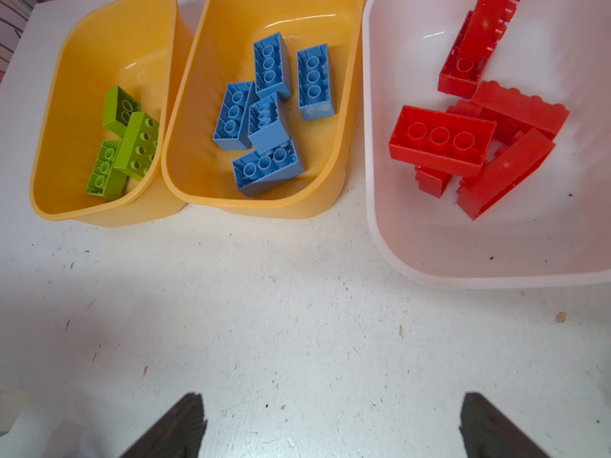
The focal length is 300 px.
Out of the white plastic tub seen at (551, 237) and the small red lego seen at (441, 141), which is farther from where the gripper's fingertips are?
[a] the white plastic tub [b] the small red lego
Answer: a
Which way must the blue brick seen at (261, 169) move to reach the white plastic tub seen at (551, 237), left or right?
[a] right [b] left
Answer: a
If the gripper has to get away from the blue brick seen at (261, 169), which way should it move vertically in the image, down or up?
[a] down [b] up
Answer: a
